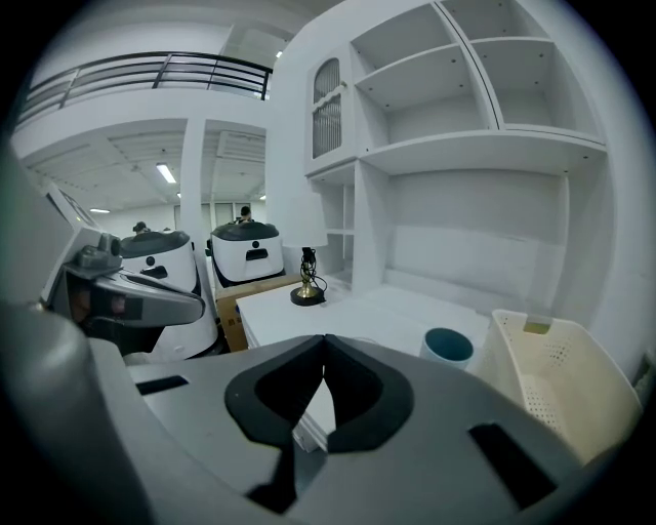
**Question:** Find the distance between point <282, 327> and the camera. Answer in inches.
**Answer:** approximately 16.1in

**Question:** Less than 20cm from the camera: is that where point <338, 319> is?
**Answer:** no

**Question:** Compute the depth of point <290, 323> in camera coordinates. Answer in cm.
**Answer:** approximately 42.9cm

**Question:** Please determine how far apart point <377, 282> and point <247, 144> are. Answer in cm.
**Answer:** approximately 320.0cm

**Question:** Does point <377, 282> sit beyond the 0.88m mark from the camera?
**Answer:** no

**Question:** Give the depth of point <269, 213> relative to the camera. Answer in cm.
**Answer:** approximately 178.2cm

